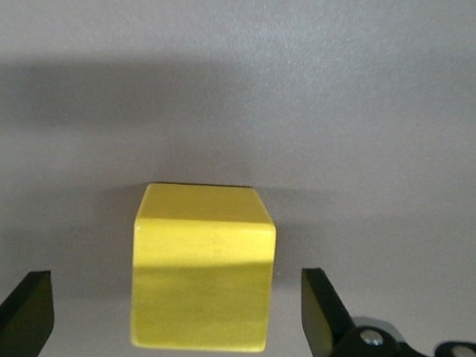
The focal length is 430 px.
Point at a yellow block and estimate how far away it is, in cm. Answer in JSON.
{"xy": [204, 237], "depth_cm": 14.7}
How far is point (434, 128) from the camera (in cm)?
19.0
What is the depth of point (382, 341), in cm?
10.1
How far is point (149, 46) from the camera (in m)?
0.183
